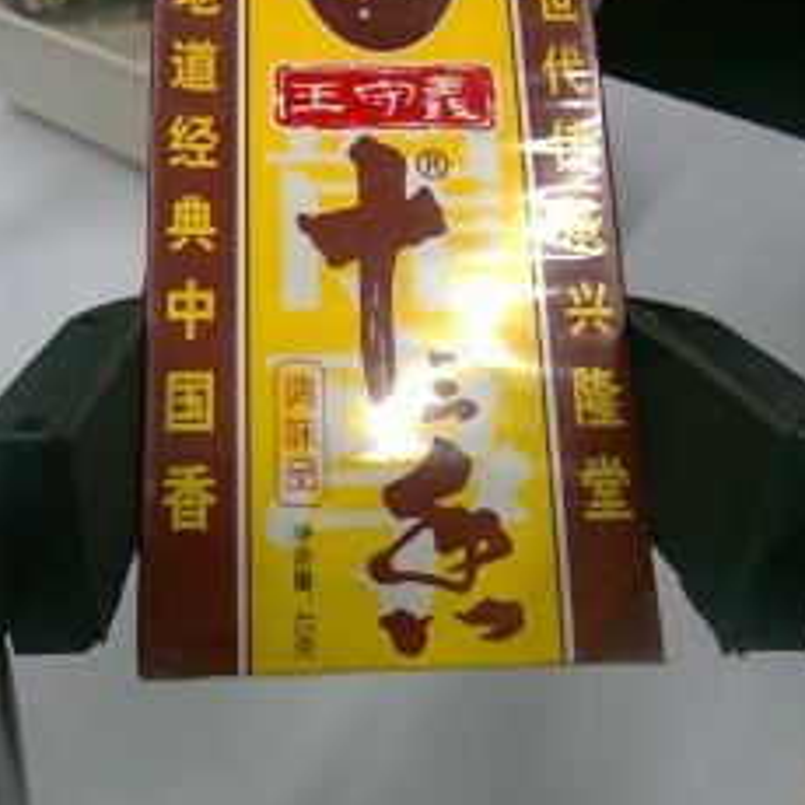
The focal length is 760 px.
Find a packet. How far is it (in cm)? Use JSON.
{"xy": [393, 502], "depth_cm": 7.6}
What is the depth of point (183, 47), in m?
0.086
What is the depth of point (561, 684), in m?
0.176
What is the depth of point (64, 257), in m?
0.270
